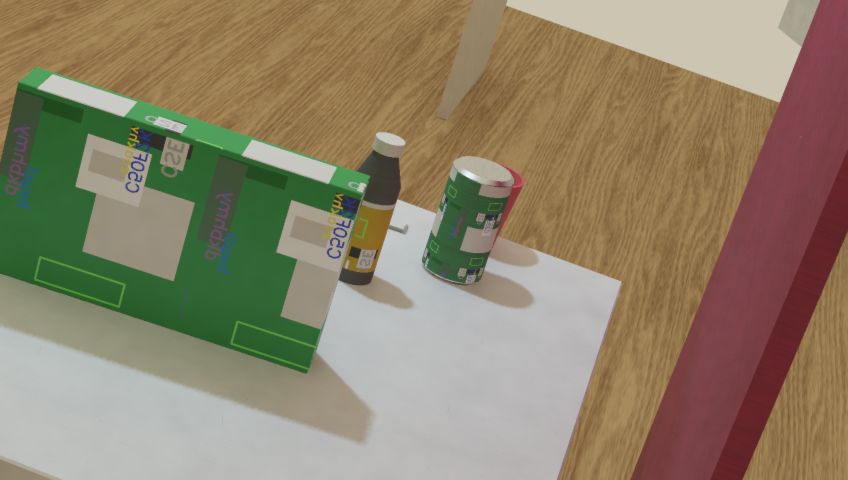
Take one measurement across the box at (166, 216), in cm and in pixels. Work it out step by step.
Real span ≈ 18.7 cm
Endpoints: (134, 317), (198, 120)
Apparent span = sqrt((198 - 134)^2 + (317 - 120)^2) = 207 px
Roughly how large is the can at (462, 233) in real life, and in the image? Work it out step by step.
Real span ≈ 13.2 cm
Endpoints: (447, 281), (487, 160)
Apparent span = sqrt((487 - 447)^2 + (281 - 160)^2) = 127 px
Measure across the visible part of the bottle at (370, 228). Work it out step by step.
Real span ≈ 15.6 cm
Endpoints: (361, 284), (386, 133)
Apparent span = sqrt((386 - 361)^2 + (284 - 133)^2) = 153 px
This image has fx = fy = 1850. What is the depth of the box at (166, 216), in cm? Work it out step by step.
Distance from the camera = focal length * real span / apparent span = 1850 * 18.7 / 207 = 167.1 cm
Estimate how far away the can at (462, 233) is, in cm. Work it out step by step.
Distance from the camera = focal length * real span / apparent span = 1850 * 13.2 / 127 = 192.3 cm
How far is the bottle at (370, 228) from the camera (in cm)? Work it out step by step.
Distance from the camera = focal length * real span / apparent span = 1850 * 15.6 / 153 = 188.6 cm
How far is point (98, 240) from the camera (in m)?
1.626
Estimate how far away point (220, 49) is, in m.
5.114
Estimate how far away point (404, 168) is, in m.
4.700
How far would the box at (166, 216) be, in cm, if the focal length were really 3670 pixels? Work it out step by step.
Distance from the camera = focal length * real span / apparent span = 3670 * 18.7 / 207 = 331.5 cm
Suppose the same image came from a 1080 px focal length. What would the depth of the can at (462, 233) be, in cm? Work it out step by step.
Distance from the camera = focal length * real span / apparent span = 1080 * 13.2 / 127 = 112.3 cm
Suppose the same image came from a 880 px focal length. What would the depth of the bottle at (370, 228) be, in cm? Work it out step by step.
Distance from the camera = focal length * real span / apparent span = 880 * 15.6 / 153 = 89.7 cm
